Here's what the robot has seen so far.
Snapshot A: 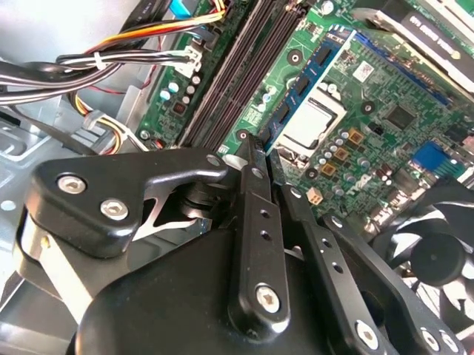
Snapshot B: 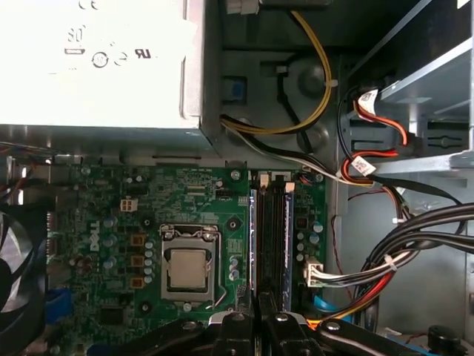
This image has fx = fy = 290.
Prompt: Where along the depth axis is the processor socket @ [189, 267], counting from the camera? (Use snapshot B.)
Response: 24.9 centimeters.

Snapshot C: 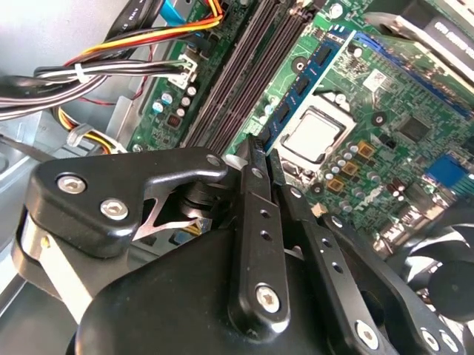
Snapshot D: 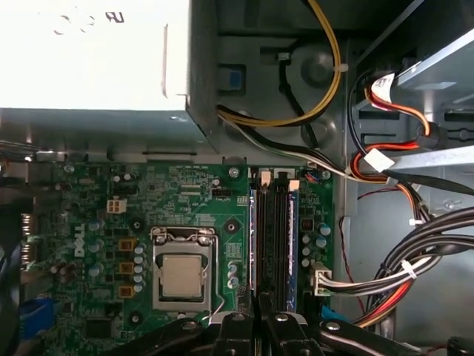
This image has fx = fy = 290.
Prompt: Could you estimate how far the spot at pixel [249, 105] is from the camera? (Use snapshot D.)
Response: 24.3 centimeters.

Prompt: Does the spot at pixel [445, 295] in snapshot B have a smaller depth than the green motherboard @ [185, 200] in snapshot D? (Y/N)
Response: N.

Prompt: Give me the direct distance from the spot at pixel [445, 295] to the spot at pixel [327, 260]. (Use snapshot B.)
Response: 12.4 centimeters.

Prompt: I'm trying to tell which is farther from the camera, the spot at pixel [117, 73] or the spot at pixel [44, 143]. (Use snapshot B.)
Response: The spot at pixel [44, 143].

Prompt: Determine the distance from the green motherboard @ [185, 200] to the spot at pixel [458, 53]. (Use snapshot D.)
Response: 18.8 centimeters.

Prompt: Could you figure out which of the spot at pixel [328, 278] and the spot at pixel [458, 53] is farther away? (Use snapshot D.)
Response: The spot at pixel [328, 278].

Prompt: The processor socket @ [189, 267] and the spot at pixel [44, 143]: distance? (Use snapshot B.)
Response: 14.2 centimeters.

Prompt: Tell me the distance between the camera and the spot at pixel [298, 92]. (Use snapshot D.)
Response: 24.2 centimeters.

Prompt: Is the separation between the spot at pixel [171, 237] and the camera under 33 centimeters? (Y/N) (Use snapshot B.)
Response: Y.

